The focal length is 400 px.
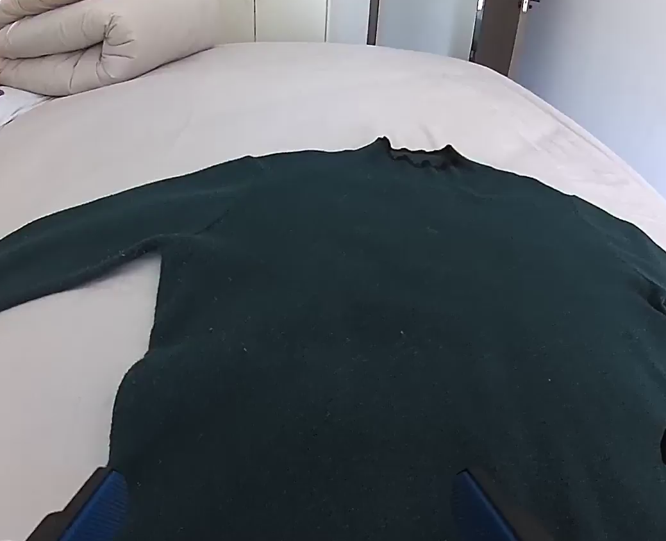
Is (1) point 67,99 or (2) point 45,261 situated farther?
(1) point 67,99

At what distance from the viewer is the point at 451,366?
190 mm

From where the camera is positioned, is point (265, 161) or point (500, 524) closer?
point (500, 524)

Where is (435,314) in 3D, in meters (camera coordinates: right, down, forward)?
(0.058, 0.023, 0.218)

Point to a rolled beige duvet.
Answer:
[94, 40]

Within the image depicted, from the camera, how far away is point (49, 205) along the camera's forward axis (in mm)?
309

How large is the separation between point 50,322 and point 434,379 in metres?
0.228

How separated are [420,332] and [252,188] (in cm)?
17.7

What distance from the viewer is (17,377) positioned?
166mm

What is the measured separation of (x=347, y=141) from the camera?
42.0 cm

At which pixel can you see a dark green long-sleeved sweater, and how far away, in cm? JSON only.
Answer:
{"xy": [351, 328], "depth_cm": 20.2}

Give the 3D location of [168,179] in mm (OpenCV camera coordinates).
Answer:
(-141, -86, 324)

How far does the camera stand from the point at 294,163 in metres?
0.343

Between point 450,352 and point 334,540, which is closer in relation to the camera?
point 334,540

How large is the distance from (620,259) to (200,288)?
348mm

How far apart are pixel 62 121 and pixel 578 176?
0.788m

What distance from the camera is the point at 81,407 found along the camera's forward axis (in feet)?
0.522

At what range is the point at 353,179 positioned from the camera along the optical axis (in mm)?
333

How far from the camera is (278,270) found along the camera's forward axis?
231mm
